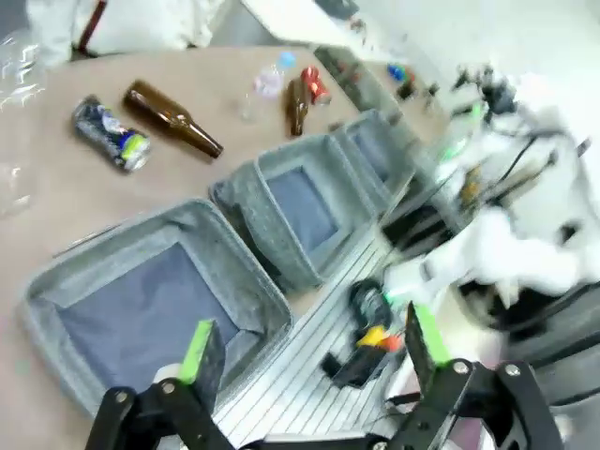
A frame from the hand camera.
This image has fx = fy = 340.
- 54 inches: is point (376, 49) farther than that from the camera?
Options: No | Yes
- Yes
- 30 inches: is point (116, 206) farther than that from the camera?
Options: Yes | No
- No
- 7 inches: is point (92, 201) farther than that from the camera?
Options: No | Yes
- Yes
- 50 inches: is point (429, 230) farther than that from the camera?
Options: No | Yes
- Yes
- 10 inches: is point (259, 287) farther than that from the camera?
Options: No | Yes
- Yes
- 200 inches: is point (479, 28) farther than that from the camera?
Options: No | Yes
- No
